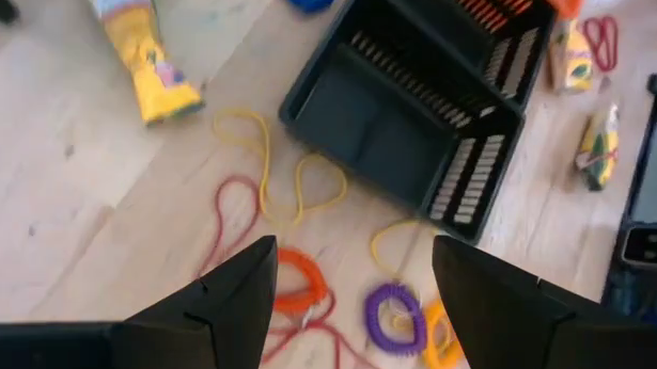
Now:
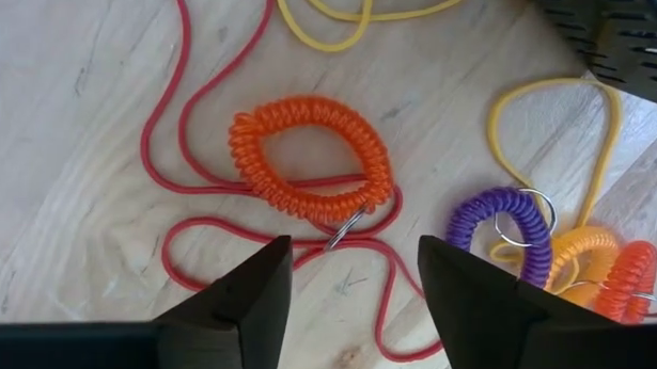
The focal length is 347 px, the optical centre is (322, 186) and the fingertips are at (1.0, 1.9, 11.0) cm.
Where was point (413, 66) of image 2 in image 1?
[328, 228]
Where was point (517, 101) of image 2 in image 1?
[385, 236]
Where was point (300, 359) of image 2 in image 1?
out of view
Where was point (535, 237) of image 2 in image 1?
[414, 310]
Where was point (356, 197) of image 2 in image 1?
[309, 297]
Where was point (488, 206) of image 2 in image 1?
[382, 294]
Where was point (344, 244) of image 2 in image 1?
[307, 329]
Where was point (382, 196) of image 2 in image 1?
[324, 295]
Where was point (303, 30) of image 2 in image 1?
[273, 219]
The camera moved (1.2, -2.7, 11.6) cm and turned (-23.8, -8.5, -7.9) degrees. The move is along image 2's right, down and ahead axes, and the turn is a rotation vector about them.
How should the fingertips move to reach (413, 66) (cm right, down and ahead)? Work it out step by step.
In image 1: (328, 228)
Lens distortion: small
With the camera's turn undone = (328, 228) rotated by (23.8, 8.5, 7.9) degrees = (386, 85)
Shift in x = 386 − 413 = -27 px
Pixels from centre = 386 − 322 = 64 px
Depth = (focal length × move right − pixels from centre × move ahead) / shift = (347 × 1.2 − 64 × 11.6) / (-27) = (416.4 − 742.4) / (-27) = -326 / (-27) = 12.1 cm
Right of the camera = (x − centre x) × depth / focal length = (413 − 322) × 12.1 / 347 = 3.2 cm
Down from the camera = (y − centre y) × depth / focal length = (66 − 186) × 12.1 / 347 = -4.2 cm
From the fingertips = (right, down, depth) − fingertips = (3.2, -4.2, 12.1) − (1.0, 1.9, 11.0) = (2.2, -6.1, 1.1) cm
Between the fingers? no
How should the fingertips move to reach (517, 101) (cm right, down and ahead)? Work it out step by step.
In image 1: (385, 236)
Lens distortion: small
With the camera's turn undone = (385, 236) rotated by (23.8, 8.5, 7.9) degrees = (445, 101)
Shift in x = 445 − 517 = -72 px
Pixels from centre = 445 − 322 = 123 px
Depth = (focal length × move right − pixels from centre × move ahead) / shift = (347 × 1.2 − 123 × 11.6) / (-72) = (416.4 − 1426.8) / (-72) = -1010.4 / (-72) = 14.0 cm
Right of the camera ≈ 8.0 cm
Down from the camera ≈ -3.5 cm
From the fingertips = (right, down, depth) − fingertips = (8.0, -3.5, 14.0) − (1.0, 1.9, 11.0) = (7.0, -5.4, 3.0) cm
Between the fingers? no
